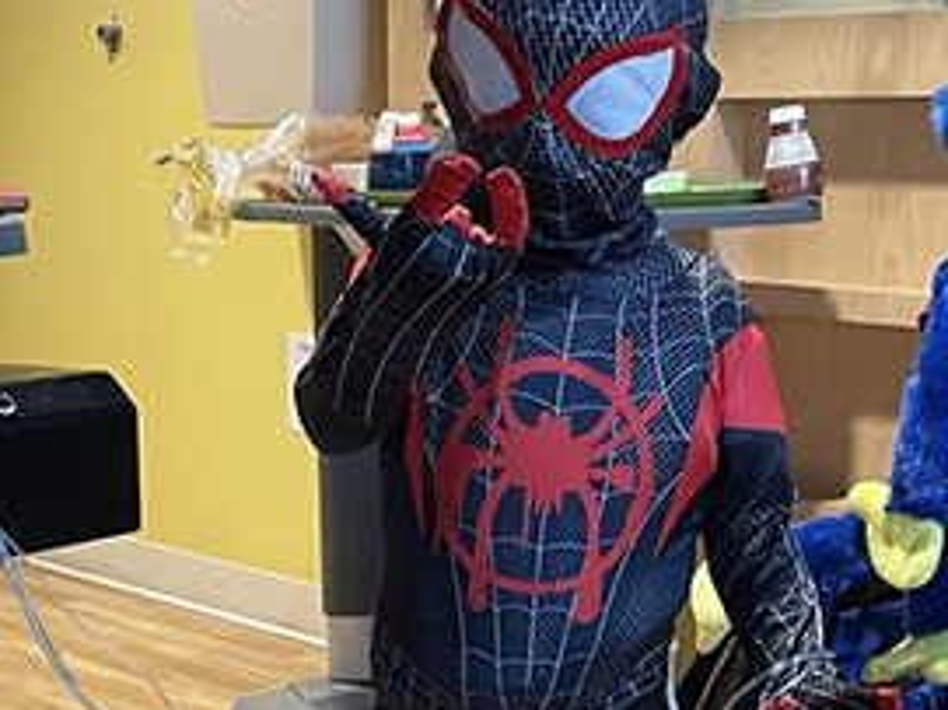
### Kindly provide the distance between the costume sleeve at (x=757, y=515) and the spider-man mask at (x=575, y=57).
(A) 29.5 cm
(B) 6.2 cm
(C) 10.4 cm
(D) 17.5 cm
A

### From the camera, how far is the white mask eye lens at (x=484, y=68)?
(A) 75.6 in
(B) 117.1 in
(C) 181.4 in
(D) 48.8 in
A

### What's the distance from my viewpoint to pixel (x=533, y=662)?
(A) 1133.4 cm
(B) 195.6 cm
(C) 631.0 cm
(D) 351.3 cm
B

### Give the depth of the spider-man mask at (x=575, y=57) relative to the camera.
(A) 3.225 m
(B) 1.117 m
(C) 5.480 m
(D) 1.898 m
D

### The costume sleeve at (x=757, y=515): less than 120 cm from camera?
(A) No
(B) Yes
A

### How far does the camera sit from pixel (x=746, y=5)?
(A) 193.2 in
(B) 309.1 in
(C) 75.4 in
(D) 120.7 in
D

